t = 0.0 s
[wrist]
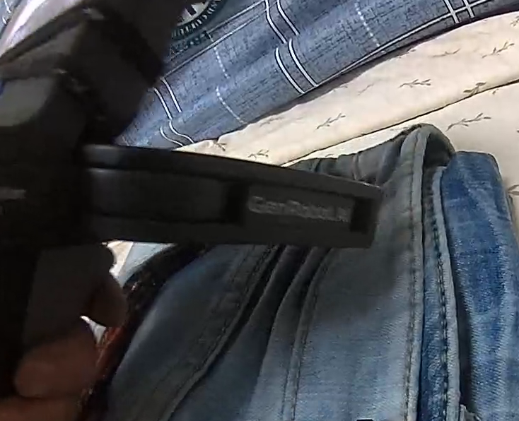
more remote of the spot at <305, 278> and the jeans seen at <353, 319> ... the spot at <305, 278>
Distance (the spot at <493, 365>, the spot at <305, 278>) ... 7.3 cm
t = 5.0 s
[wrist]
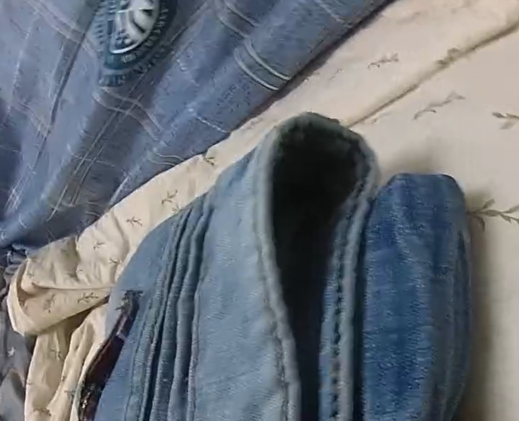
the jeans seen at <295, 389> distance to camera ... 9.8 cm
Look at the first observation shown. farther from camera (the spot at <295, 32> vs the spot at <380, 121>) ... the spot at <295, 32>
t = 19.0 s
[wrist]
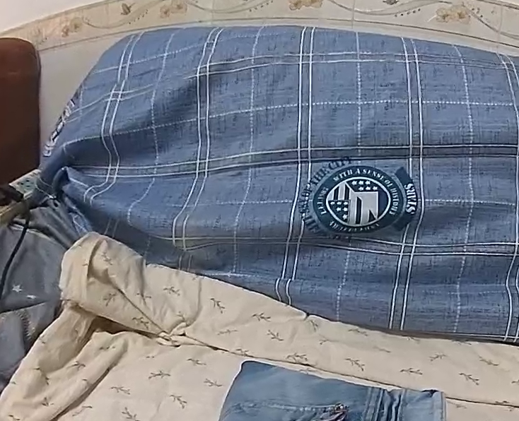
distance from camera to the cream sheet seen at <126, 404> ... 43.6 cm
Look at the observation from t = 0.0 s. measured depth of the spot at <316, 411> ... 11.5 cm
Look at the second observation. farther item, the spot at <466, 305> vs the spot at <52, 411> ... the spot at <52, 411>
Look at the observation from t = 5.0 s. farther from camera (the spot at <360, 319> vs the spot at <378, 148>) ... the spot at <378, 148>
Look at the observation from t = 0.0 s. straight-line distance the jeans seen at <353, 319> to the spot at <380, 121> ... 20.2 cm
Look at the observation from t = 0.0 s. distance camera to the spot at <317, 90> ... 40.8 cm
